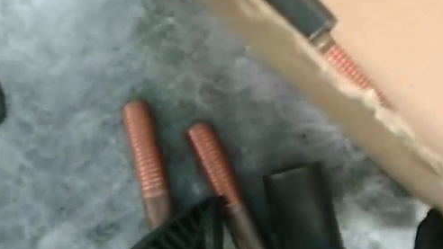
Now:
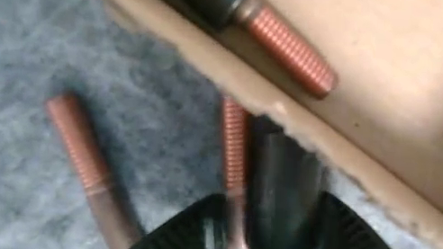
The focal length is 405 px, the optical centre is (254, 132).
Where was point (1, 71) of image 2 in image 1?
[86, 78]
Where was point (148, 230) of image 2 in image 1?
hidden
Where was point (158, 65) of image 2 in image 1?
[227, 87]
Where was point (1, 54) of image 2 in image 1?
[89, 64]
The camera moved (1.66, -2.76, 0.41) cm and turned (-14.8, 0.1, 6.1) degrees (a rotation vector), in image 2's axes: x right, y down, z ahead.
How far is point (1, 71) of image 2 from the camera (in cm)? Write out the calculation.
Same point in image 1: (86, 78)
Lens distortion: small
Without the rotation = (86, 78) rotated by (14.8, -0.1, -6.1) degrees = (63, -15)
Disparity in y = -15 − 71 = -86 px
Pixels from centre = -15 − 132 = -147 px
Depth = (focal length × move down − pixels from centre × move ahead) / disparity = (405 × (-2.76) − (-147) × 0.41) / (-86) = (-1117.8 − (-60.27)) / (-86) = -1057.53 / (-86) = 12.3 cm
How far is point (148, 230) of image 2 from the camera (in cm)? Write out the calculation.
Same point in image 1: hidden, so can't triangulate
Depth by eye ≈ 13.2 cm
